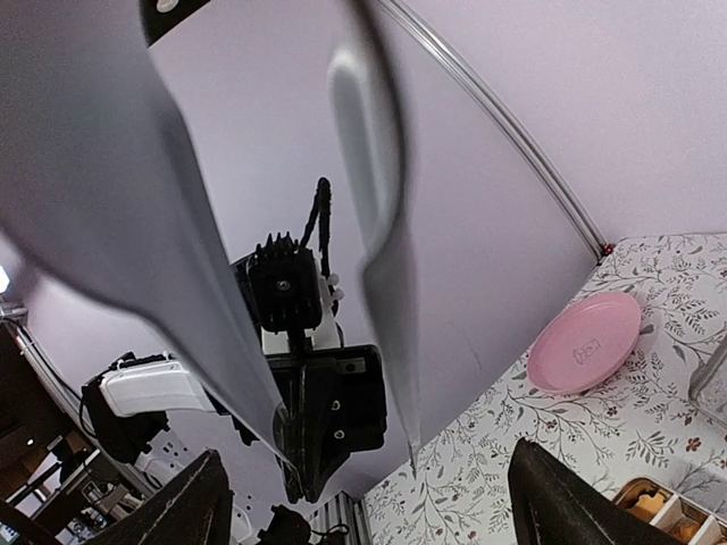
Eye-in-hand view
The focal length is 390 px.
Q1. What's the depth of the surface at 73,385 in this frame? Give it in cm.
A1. about 61.0 centimeters

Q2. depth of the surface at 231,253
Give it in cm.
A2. about 64.6 centimeters

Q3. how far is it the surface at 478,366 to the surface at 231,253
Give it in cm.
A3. about 50.2 centimeters

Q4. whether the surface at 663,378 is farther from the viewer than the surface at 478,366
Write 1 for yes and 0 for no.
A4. 0

